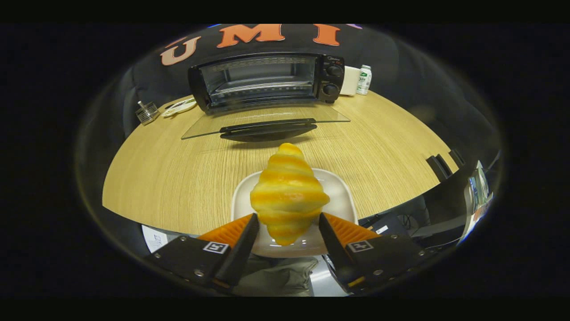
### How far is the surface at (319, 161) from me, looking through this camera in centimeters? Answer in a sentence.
The distance between the lens and the surface at (319, 161) is 23.2 cm.

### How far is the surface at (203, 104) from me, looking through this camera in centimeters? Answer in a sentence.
The distance between the lens and the surface at (203, 104) is 29.8 cm.

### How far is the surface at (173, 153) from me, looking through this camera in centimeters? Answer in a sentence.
The distance between the lens and the surface at (173, 153) is 26.0 cm.

